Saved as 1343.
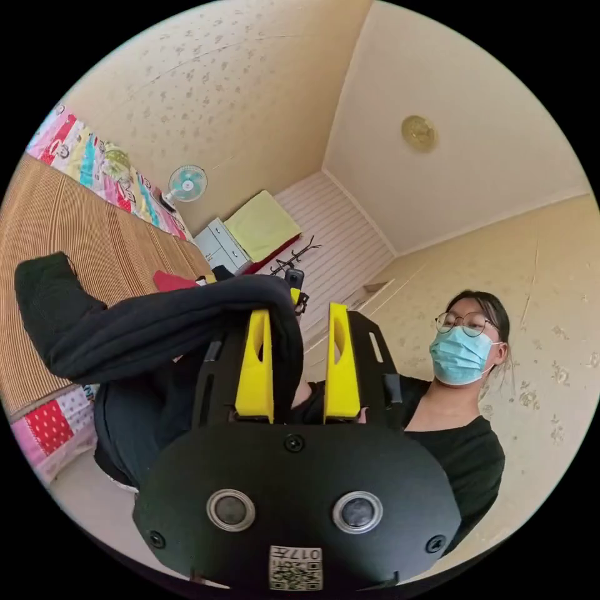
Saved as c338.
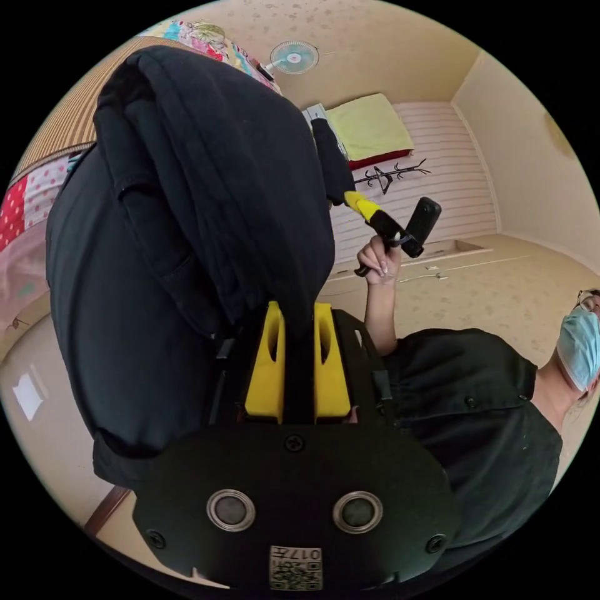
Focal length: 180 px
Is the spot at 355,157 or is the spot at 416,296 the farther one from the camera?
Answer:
spot at 355,157
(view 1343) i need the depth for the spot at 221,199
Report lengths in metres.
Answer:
2.30
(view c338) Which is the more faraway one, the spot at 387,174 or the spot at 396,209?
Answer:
spot at 396,209
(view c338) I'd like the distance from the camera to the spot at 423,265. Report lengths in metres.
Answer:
1.60
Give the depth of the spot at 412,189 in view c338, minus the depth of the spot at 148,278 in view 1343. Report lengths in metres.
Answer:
1.50
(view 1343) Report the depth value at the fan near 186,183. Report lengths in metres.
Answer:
1.26
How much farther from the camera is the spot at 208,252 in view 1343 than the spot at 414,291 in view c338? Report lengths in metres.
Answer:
1.38
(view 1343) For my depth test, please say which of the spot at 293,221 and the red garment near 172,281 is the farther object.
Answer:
spot at 293,221
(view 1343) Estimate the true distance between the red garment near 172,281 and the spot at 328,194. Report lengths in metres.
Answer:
3.57
